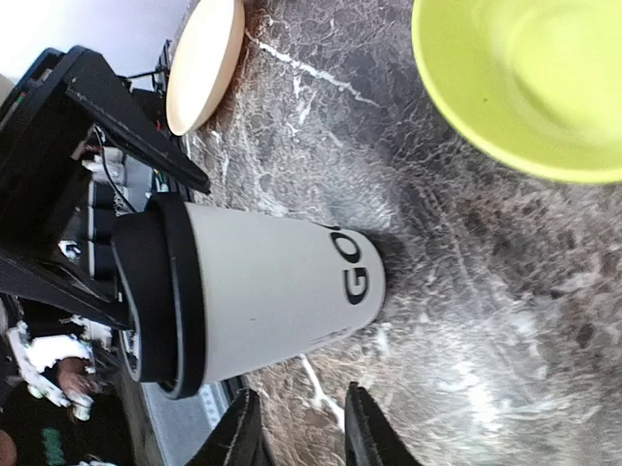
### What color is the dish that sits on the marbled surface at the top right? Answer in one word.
Green

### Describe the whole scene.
A black gripper is at a white cup with a black lid, tilted in view over a grey marbled surface. A yellow-green dish sits at the upper right and a cream-colored dish is near the top left. The background on the left is cluttered and hard to make out.

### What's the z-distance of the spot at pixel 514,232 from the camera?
0.122 metres

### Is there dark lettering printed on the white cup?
Yes, the white cup has dark letters printed on it.

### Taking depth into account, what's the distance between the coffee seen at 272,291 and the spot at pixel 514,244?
0.103 metres

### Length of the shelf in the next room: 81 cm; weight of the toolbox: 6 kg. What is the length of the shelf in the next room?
The shelf in the next room is 81 cm long.

